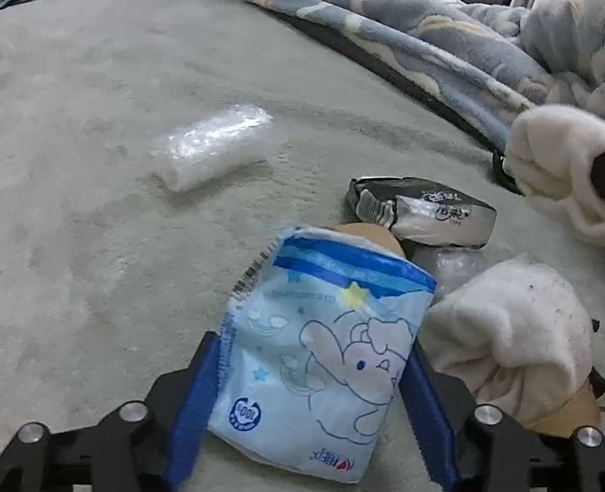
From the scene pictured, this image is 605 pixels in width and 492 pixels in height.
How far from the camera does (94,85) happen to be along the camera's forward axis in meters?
0.252

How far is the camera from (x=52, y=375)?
109mm

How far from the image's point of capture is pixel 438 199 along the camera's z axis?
154 millimetres

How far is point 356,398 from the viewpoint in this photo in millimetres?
100

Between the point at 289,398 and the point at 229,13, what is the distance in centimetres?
54.6

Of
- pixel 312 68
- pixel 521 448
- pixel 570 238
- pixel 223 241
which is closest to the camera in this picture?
pixel 521 448

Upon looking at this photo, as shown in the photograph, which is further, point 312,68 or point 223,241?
point 312,68

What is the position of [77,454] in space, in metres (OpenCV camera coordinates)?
(-0.050, 0.046, 0.062)

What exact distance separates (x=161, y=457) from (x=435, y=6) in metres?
0.482

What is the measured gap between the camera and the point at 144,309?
0.137m

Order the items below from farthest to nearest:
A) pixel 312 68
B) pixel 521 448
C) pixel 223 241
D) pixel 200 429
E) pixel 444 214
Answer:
pixel 312 68 → pixel 223 241 → pixel 444 214 → pixel 200 429 → pixel 521 448

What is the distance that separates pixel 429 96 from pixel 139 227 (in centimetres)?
31.6

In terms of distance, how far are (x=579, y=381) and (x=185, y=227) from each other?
0.178m

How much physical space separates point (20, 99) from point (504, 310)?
0.348m

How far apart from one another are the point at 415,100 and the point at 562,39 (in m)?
0.182

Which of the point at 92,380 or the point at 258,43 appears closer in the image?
the point at 92,380

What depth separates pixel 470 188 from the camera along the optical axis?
256mm

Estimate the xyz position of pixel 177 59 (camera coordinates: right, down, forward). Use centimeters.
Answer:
(-12.0, -17.9, 31.1)

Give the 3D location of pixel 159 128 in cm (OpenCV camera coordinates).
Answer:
(-9.5, -7.8, 22.5)

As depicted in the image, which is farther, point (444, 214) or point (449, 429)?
point (444, 214)

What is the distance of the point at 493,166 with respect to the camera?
0.278 m

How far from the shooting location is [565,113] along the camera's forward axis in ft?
0.359

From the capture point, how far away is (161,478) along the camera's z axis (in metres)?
0.061
